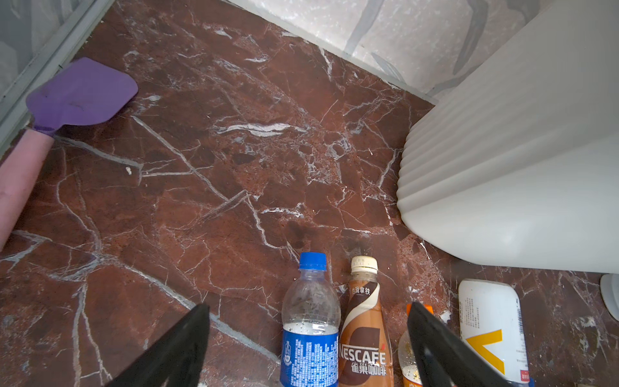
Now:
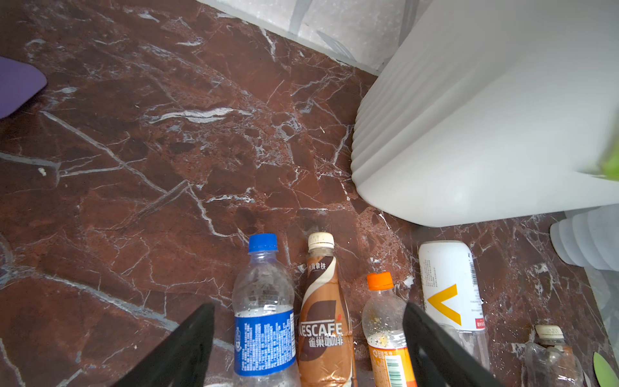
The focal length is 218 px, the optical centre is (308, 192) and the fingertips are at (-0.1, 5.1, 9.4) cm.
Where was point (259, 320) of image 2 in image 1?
[310, 338]
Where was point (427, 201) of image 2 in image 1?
[473, 238]
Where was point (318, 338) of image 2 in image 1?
[362, 364]
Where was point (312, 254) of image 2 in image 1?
[355, 277]
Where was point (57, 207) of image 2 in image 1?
[138, 204]
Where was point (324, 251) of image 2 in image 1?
[367, 276]
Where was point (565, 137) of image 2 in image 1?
out of view
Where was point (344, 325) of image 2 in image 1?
[387, 355]
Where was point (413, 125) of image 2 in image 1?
[478, 168]
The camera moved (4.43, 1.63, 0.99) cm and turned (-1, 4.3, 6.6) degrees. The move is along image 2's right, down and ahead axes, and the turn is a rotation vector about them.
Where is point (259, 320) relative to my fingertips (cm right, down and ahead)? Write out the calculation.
Match in image 1: (310, 338)
Lens distortion: small
Corrected for the turn = (310, 338) rotated by (1, -4.3, -6.6) degrees = (310, 332)
Parallax in x = 310 - 259 = 51 px
Pixels from centre = 310 - 308 = 2 px
Depth = (focal length * move right - pixels from centre * move ahead) / parallax = (218 * 4.43 - 2 * 0.99) / 51 = (965.74 - 1.98) / 51 = 963.76 / 51 = 18.9 cm
Right of the camera ≈ -4.3 cm
Down from the camera ≈ 10.4 cm
From the fingertips = (right, down, depth) - fingertips = (-4.3, 10.4, 18.9) - (-0.1, 5.1, 9.4) = (-4.2, 5.3, 9.5) cm
Is that point where the fingertips would close? no
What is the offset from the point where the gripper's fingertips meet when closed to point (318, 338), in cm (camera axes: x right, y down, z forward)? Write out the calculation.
Match in image 1: (362, 364)
Lens distortion: small
Corrected for the turn = (362, 364) rotated by (1, -4.3, -6.6) degrees = (363, 349)
Parallax in x = 363 - 318 = 45 px
Pixels from centre = 363 - 308 = 55 px
Depth = (focal length * move right - pixels from centre * move ahead) / parallax = (218 * 4.43 - 55 * 0.99) / 45 = (965.74 - 54.45) / 45 = 911.29 / 45 = 20.3 cm
Right of the camera ≈ 1.0 cm
Down from the camera ≈ 12.7 cm
From the fingertips = (right, down, depth) - fingertips = (1.0, 12.7, 20.3) - (-0.1, 5.1, 9.4) = (1.1, 7.6, 10.9) cm
Is that point where the fingertips would close? no
